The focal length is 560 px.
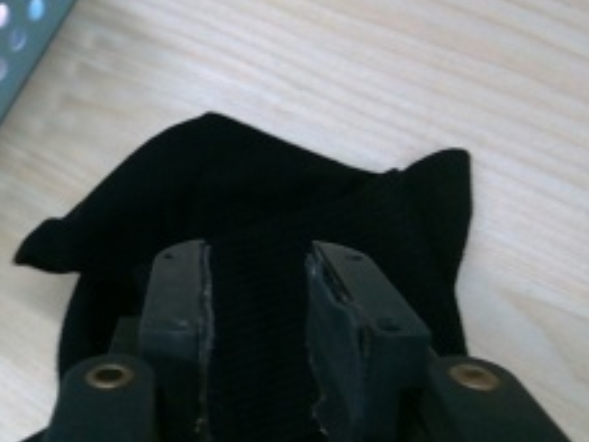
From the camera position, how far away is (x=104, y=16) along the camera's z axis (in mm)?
243

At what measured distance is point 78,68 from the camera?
23.7cm

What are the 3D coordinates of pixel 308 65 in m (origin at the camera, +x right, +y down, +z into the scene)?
(0.005, -0.064, 0.240)

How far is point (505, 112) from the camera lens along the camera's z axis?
237 millimetres

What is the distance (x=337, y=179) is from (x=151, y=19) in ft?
0.358

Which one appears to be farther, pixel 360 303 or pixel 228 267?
pixel 228 267

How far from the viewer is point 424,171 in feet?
0.721

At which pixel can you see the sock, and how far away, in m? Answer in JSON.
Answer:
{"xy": [282, 221], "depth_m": 0.211}

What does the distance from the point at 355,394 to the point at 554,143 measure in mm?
187

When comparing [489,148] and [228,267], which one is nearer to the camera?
[228,267]

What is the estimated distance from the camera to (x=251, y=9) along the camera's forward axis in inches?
9.69

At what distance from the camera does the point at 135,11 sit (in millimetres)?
244

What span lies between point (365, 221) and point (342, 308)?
126mm

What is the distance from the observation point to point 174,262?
96mm

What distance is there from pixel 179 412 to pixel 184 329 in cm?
1.1

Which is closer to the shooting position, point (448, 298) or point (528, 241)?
point (448, 298)

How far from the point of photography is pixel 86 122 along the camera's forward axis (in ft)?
0.756

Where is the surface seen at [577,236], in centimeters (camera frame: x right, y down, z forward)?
(10.3, 0.6, 22.5)
